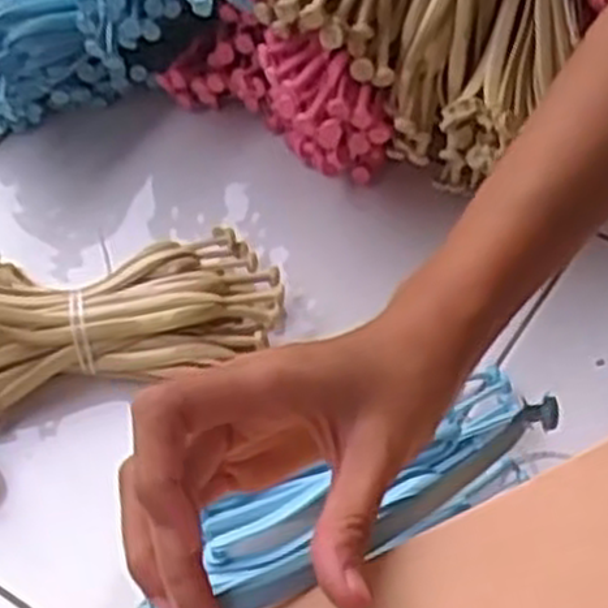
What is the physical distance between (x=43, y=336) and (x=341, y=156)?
0.695 ft

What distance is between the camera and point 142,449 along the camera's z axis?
0.267m

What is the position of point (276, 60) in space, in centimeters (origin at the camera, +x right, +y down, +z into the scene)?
(-1.6, -14.3, 61.2)

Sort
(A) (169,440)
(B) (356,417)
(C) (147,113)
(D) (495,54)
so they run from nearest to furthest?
(A) (169,440), (B) (356,417), (D) (495,54), (C) (147,113)

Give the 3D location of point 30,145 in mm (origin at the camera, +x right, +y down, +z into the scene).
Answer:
(-195, -112, 738)

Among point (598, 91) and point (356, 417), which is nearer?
point (356, 417)

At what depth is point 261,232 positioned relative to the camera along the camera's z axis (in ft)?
2.687

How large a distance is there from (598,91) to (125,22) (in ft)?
1.243

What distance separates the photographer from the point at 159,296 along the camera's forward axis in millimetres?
598

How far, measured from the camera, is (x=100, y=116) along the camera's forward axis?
2.426ft

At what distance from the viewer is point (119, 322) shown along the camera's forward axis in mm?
595

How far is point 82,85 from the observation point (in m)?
0.717

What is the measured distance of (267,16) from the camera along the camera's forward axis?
610 millimetres

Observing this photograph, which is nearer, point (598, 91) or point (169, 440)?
point (169, 440)

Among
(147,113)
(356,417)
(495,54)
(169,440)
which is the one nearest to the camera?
(169,440)

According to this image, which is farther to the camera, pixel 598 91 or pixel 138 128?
pixel 138 128

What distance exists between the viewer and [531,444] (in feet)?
1.852

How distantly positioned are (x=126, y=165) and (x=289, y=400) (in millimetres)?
500

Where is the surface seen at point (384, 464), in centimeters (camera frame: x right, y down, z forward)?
(2.4, 4.8, 29.3)

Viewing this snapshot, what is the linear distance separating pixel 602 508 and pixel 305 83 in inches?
15.12

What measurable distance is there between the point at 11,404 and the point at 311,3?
0.289 meters

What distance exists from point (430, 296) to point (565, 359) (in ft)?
0.943

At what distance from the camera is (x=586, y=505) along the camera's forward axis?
0.289 meters
